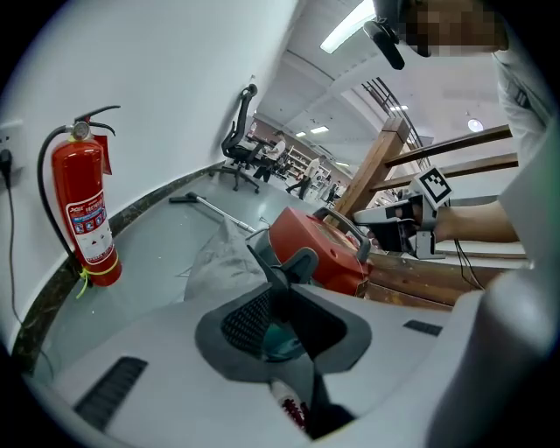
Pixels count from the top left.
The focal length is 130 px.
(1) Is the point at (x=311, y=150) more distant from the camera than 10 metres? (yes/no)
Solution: no
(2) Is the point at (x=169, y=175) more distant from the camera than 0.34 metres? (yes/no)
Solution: yes
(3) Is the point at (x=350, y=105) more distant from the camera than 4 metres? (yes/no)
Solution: no
